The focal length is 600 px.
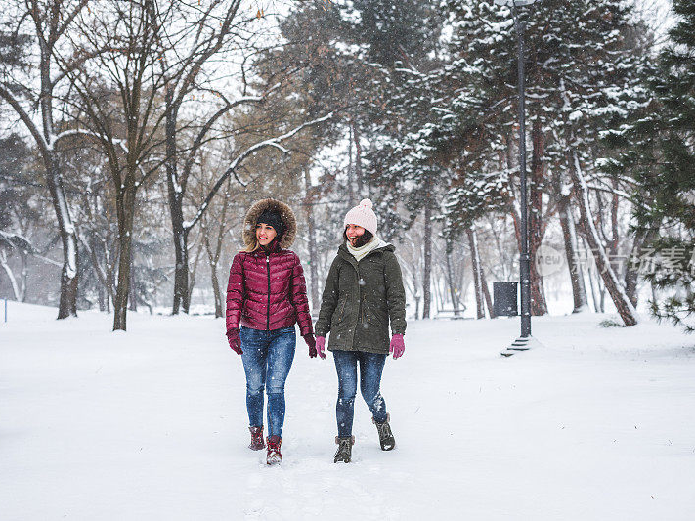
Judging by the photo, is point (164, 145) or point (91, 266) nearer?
point (164, 145)

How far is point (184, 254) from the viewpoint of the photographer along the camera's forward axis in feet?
65.5

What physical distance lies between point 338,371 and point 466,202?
1423 cm

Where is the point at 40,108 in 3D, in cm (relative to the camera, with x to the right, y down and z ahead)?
(-933, -463, 1857)

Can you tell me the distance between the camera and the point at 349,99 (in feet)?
82.0

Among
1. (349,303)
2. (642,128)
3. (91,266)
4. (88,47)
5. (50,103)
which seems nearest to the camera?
(349,303)

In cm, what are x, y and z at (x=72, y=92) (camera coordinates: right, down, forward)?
(-979, -600, 2177)

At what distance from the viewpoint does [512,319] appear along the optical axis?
18952mm

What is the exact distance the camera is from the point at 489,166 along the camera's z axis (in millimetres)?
23851

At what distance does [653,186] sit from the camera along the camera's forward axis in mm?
9527

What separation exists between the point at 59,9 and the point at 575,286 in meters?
18.9

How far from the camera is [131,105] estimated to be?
13681mm

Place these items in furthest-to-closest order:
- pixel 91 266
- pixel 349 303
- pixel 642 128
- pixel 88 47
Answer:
pixel 91 266 → pixel 88 47 → pixel 642 128 → pixel 349 303

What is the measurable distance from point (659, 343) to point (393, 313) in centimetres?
943

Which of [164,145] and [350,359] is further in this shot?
[164,145]

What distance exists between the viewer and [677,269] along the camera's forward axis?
9241 millimetres

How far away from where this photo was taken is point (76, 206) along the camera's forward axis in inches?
1213

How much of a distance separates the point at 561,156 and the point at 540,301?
5.74 metres

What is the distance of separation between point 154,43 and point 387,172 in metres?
10.7

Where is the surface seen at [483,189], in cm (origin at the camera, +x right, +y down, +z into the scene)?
(406, -213, 1796)

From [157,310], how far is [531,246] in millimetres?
60625

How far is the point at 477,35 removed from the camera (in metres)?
15.8

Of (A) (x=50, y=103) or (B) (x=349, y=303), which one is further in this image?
(A) (x=50, y=103)
